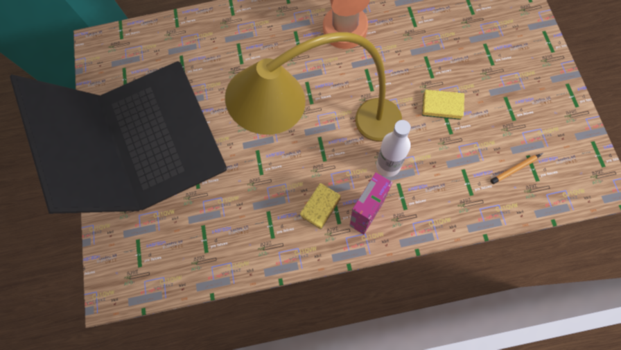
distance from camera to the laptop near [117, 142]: 1081 mm
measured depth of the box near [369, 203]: 819 mm
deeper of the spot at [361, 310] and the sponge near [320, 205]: The spot at [361, 310]
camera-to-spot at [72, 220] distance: 1896 mm
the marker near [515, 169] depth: 998 mm
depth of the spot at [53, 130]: 947 mm
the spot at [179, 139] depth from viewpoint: 1074 mm
